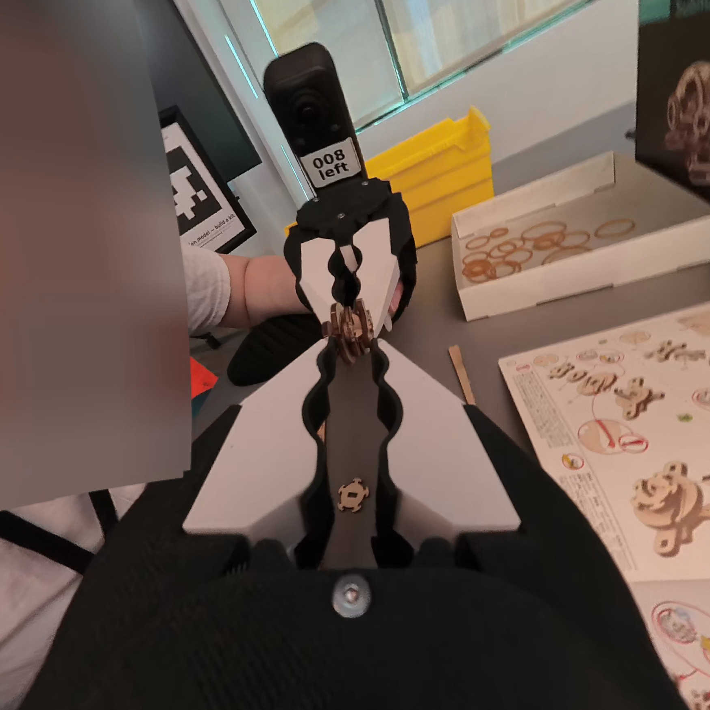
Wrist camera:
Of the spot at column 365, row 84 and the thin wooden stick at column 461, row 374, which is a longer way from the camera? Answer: the spot at column 365, row 84
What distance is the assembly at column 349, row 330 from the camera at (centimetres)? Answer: 15 cm
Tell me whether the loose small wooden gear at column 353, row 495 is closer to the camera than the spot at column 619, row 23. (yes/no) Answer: yes
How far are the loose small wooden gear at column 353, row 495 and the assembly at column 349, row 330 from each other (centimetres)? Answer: 12 cm
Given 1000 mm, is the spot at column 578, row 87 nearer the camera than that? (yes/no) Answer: no
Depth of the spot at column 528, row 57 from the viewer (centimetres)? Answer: 209 cm
